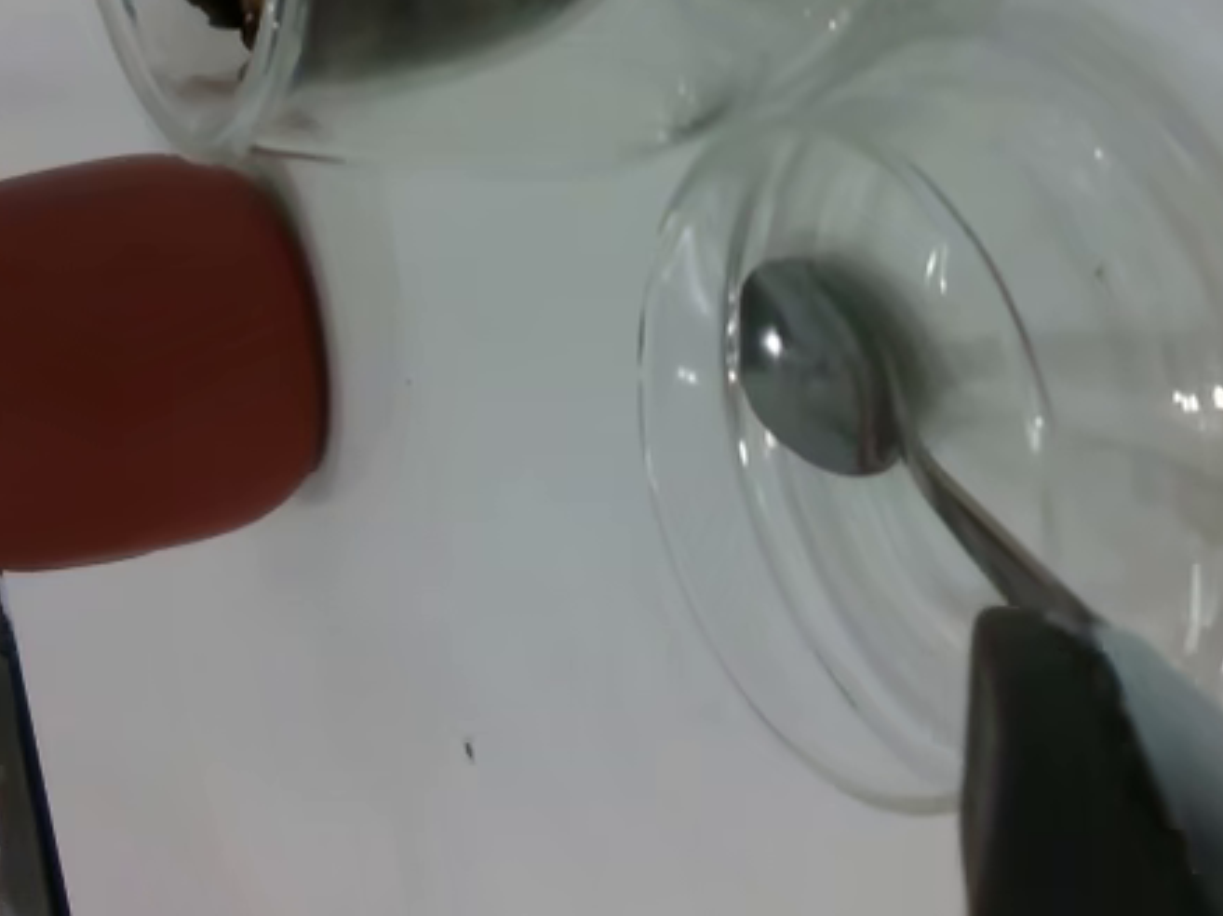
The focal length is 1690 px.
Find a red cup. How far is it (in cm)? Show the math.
Pixel: (93, 333)
Edges: (62, 168), (136, 555)
Size in pixels = √((136 − 62)² + (555 − 168)²) = 394 px
True size ≈ 8.9 cm
Distance = focal length × true size / size in pixels = 1690 × 8.9 / 394 = 38.2 cm
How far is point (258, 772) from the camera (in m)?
0.51
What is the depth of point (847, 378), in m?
0.20
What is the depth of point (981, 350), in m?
0.19
